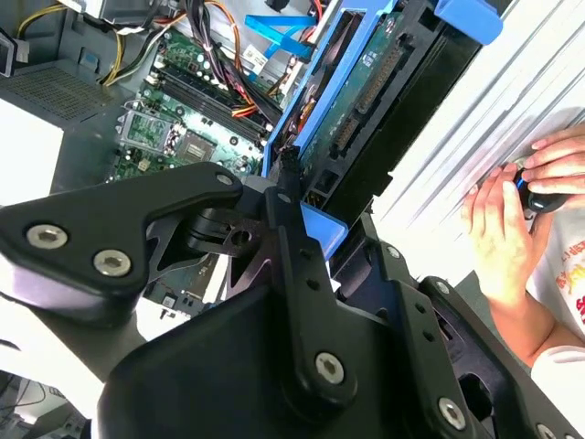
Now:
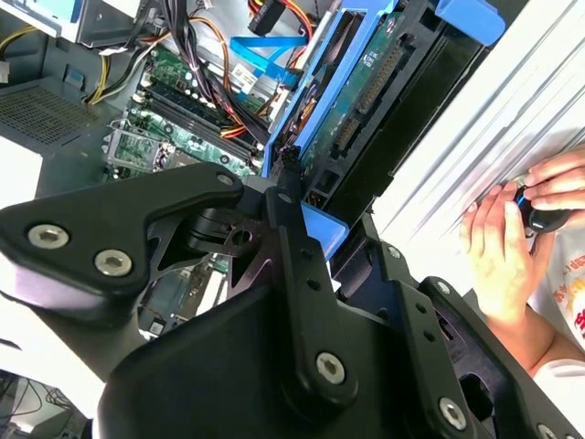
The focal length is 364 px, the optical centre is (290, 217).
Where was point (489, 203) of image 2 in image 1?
[489, 184]
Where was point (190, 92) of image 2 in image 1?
[202, 74]
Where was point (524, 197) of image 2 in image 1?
[522, 179]
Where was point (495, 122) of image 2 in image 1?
[496, 106]
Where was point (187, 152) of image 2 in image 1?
[198, 133]
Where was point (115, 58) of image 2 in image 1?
[130, 41]
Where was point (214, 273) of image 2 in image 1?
[222, 254]
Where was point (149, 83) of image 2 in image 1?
[162, 65]
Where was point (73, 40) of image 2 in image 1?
[97, 16]
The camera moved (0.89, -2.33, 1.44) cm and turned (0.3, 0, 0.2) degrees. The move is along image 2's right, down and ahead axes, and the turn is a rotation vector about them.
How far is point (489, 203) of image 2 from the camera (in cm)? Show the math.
Same point in image 1: (489, 184)
Lens distortion: small
Corrected for the turn = (489, 184) rotated by (-0.3, 0, -0.2) degrees = (489, 185)
Shift in y = 185 − 203 = -18 px
Pixels from centre = 185 − 217 = -32 px
Depth = (focal length × move down − pixels from centre × move ahead) / shift = (364 × (-2.33) − (-32) × 1.44) / (-18) = (-848.12 − (-46.08)) / (-18) = -802.04 / (-18) = 44.6 cm
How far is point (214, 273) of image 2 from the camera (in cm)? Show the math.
Same point in image 1: (222, 254)
Lens distortion: small
Corrected for the turn = (222, 254) rotated by (-0.3, 0, -0.2) degrees = (222, 256)
Shift in y = 256 − 273 = -17 px
Pixels from centre = 256 − 217 = 39 px
Depth = (focal length × move down − pixels from centre × move ahead) / shift = (364 × (-2.33) − 39 × 1.44) / (-17) = (-848.12 − 56.16) / (-17) = -904.28 / (-17) = 53.2 cm
